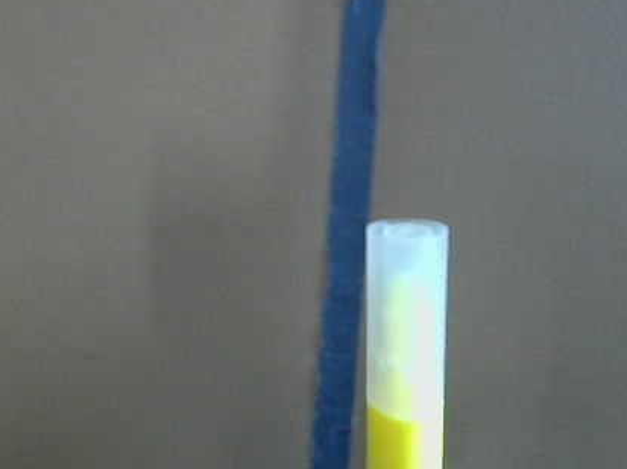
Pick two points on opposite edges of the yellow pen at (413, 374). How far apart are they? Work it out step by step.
Physical span ~ 1.5 cm
Edge pixels: (368, 374), (444, 374)
Span in the image = 444 - 368 = 76 px
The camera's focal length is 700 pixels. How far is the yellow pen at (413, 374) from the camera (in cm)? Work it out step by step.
Distance = focal length * physical span / span in the image = 700 * 1.5 / 76 = 13.8 cm
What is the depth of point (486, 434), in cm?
17.5
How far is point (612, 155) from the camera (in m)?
0.17
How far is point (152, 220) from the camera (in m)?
0.17
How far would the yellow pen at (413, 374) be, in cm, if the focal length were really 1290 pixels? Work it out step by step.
Distance = focal length * physical span / span in the image = 1290 * 1.5 / 76 = 25.5 cm
